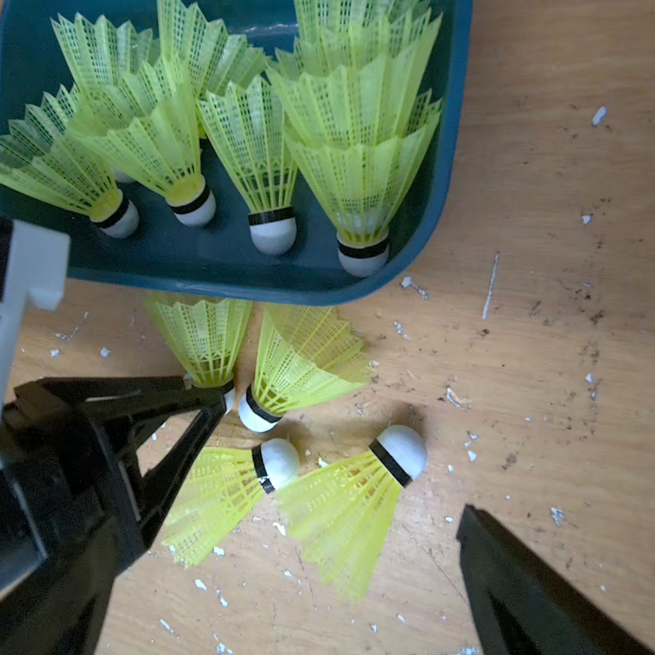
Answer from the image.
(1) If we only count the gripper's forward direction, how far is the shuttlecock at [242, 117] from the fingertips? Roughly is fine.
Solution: 13 centimeters.
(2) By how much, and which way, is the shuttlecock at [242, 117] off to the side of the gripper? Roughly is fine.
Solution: Left 2 centimeters.
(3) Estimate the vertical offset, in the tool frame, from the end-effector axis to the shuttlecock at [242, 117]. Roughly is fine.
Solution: Up 9 centimeters.
